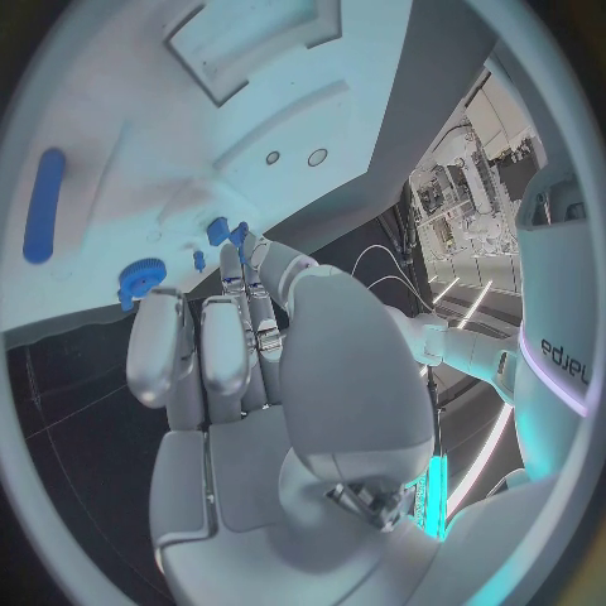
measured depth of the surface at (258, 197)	0.17 m
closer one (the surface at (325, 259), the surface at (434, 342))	The surface at (434, 342)
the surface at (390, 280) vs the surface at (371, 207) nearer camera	The surface at (371, 207)
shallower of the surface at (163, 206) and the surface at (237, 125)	The surface at (237, 125)
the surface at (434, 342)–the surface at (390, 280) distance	0.30 m
